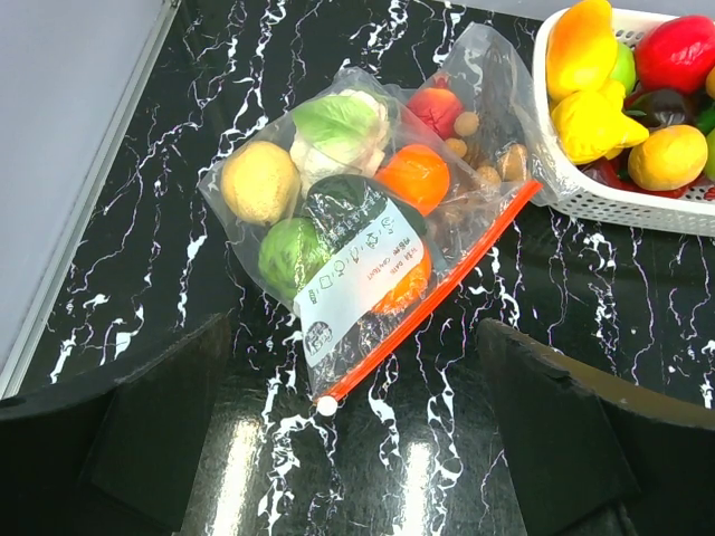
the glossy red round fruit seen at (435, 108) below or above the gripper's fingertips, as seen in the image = above
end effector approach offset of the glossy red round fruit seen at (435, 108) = 309 millimeters
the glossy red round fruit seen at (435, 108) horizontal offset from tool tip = right: 73 millimeters
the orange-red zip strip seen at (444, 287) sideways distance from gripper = right: 72 millimeters
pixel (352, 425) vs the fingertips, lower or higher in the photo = lower
